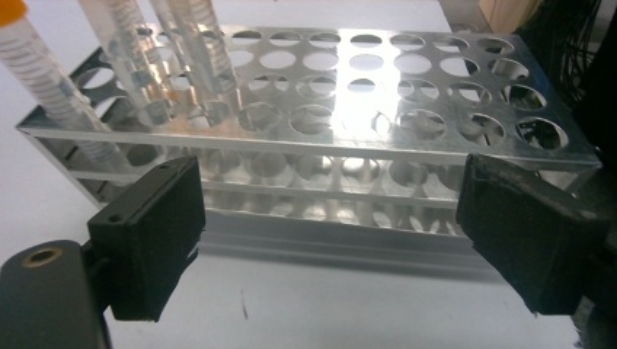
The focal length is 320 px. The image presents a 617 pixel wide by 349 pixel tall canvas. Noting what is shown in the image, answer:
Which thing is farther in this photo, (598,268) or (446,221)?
(446,221)

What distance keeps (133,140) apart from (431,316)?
161mm

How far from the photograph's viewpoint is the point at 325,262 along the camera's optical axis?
17.2cm

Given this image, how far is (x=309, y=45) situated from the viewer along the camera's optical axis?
0.176 meters

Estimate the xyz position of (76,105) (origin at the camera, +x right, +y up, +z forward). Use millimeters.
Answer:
(-106, 31, 143)

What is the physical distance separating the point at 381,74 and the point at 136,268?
0.134 meters

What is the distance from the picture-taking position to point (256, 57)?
0.558ft

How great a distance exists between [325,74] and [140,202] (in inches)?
4.38

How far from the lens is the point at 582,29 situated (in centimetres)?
105.3

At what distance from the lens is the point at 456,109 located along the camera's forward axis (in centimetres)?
13.7

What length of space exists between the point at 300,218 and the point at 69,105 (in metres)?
0.119

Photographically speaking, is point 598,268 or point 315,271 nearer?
point 598,268

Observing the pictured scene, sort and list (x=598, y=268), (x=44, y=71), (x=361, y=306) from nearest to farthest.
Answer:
(x=598, y=268) → (x=44, y=71) → (x=361, y=306)

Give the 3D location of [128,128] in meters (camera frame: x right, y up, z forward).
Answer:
(-0.079, 0.020, 0.139)

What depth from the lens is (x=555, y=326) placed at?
0.486ft

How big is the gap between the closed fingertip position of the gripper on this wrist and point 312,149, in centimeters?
2.5

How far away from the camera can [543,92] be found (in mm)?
144

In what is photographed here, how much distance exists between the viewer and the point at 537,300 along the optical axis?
0.071 meters

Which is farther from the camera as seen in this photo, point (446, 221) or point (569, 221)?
point (446, 221)

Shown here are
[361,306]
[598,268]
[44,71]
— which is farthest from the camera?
[361,306]

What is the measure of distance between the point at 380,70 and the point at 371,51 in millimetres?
19

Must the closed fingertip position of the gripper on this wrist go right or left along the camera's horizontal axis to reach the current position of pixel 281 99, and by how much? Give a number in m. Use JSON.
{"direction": "left", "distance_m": 0.021}

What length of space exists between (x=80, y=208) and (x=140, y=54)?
118 mm

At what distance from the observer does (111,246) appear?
6.6cm

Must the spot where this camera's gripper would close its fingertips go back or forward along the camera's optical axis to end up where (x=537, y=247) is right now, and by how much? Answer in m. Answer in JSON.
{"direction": "back", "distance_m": 0.041}

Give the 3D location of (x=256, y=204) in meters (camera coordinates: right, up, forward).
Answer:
(-0.027, -0.016, 0.168)

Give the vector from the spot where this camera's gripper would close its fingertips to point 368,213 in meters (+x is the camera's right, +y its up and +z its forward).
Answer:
(0.022, -0.013, 0.050)
